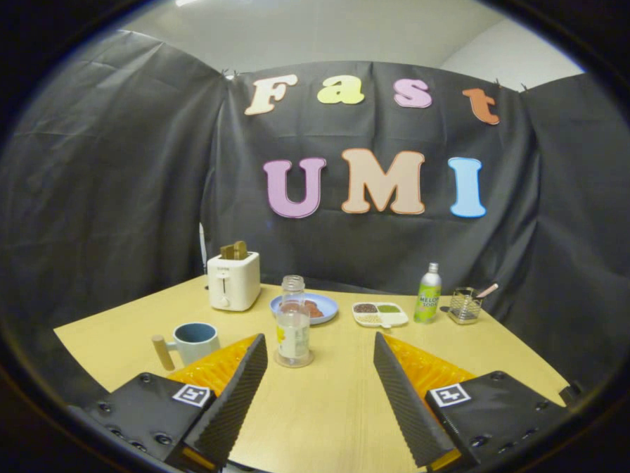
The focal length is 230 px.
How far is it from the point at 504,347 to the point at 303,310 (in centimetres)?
48.0

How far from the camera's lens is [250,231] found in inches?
43.49

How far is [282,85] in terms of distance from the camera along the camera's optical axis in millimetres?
1040

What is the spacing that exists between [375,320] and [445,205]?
1.962ft

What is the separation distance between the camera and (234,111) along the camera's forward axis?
1098 mm

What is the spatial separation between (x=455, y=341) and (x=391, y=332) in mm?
167

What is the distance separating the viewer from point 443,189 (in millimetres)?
812

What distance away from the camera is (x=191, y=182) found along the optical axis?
1.067m

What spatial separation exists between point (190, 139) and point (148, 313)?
3.278 ft

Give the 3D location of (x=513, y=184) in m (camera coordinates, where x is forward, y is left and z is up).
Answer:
(0.659, -0.806, 0.265)

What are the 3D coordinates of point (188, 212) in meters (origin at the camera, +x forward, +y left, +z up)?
(1.070, 0.658, 0.147)

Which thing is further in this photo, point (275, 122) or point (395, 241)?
point (275, 122)

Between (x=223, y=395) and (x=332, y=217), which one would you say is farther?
(x=332, y=217)

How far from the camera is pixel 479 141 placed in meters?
0.735

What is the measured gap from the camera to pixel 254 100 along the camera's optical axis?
1.095 m

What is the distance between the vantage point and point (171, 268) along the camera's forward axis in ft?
3.159

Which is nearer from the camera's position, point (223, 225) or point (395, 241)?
point (395, 241)

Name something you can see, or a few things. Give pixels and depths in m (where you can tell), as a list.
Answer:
- white toaster [233, 281]: 0.594 m
- glass holder [465, 306]
- clear bottle [293, 322]
- pale mug [195, 341]
- round coaster [294, 360]: 0.380 m
- blue plate [323, 307]: 0.647 m
